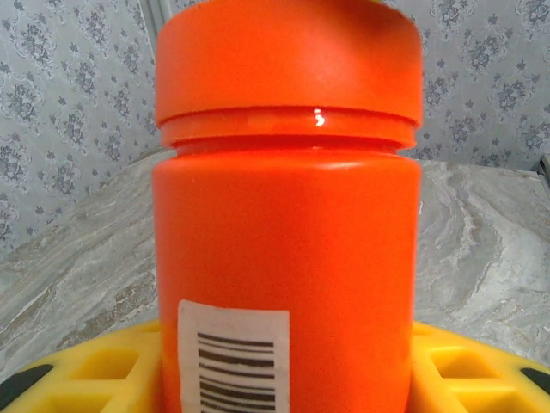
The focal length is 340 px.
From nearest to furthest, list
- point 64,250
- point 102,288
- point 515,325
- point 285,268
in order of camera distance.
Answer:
point 285,268, point 515,325, point 102,288, point 64,250

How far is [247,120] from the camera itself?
0.046 metres

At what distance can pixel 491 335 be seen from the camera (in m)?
0.322

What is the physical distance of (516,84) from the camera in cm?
53.9

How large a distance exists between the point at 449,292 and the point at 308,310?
0.375m

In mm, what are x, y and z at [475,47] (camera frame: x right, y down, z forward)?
(312, -253, 529)

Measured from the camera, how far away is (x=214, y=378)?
0.052 m

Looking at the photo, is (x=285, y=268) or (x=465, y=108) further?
(x=465, y=108)

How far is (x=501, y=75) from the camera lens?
0.538 metres

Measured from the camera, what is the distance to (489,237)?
1.404 ft

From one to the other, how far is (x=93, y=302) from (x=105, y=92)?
0.391m

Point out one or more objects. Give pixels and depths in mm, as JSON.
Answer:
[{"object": "white barcode label", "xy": [232, 357], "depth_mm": 50}, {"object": "orange bottle", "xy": [288, 259], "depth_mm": 46}]

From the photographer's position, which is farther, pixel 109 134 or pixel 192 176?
pixel 109 134

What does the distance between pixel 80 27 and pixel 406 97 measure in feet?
2.138

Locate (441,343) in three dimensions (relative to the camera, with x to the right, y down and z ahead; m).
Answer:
(0.034, 0.029, 0.070)

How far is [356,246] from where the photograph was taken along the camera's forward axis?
4.8 cm

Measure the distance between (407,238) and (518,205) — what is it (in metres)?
0.529

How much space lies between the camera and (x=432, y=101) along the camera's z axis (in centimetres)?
59.5
